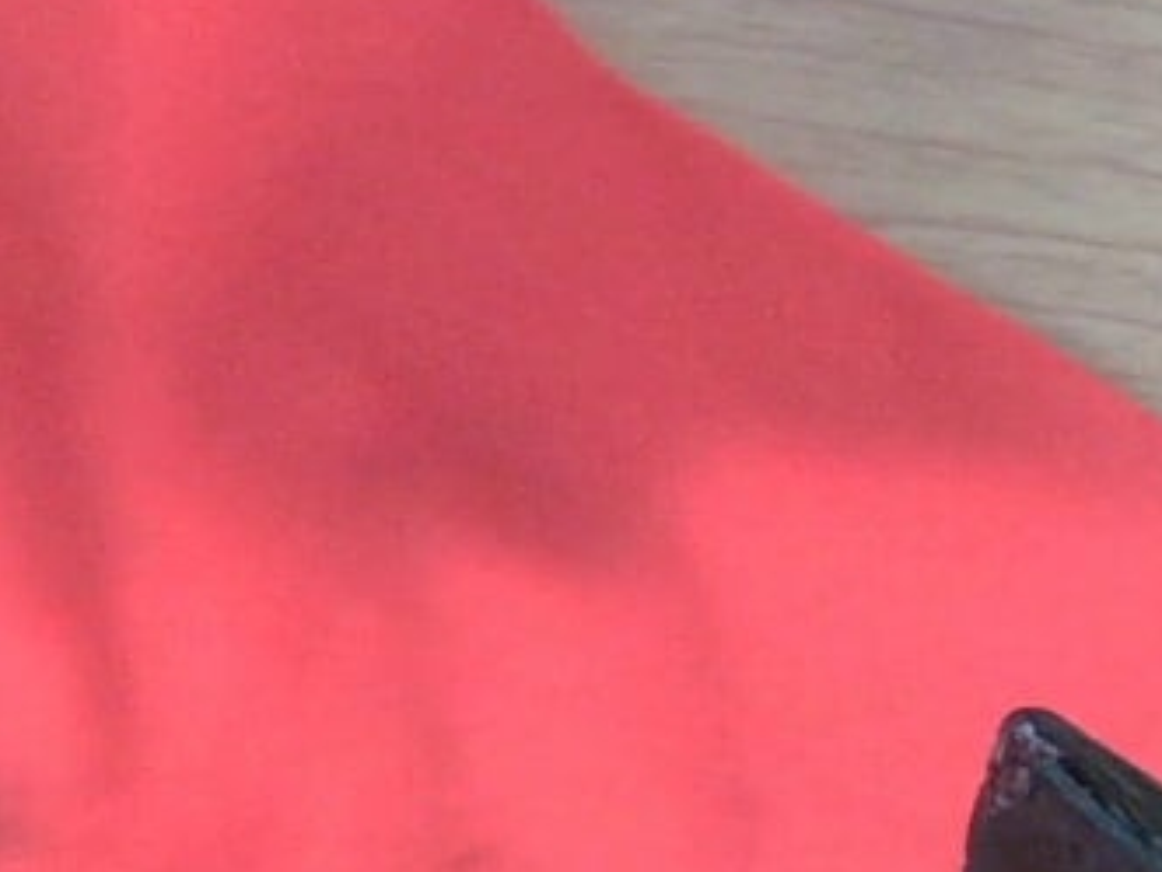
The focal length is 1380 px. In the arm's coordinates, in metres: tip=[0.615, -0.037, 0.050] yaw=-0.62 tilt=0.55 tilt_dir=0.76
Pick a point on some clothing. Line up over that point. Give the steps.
Clothing: pixel (439, 579)
Going straight down, the gripper lands at: (394, 650)
Offset right in the image: about 0.005 m
Offset up in the image: about 0.007 m
Image right, in the arm's axes = (cos(yaw), sin(yaw)) = (cos(-0.62), sin(-0.62)) = (0.814, -0.581)
Image up, in the arm's axes = (-sin(yaw), cos(yaw)) = (0.581, 0.814)
Move = offset right * image right + offset up * image up = 0.005 * (0.814, -0.581) + 0.007 * (0.581, 0.814) = (0.008, 0.003) m
Target = tip + move = (0.615, -0.037) + (0.008, 0.003) = (0.623, -0.034) m
Distance to move = sqrt(0.008^2 + 0.003^2) = 0.009 m
Lined up before moving (within 0.02 m)? 0.009 < 0.02, so yes
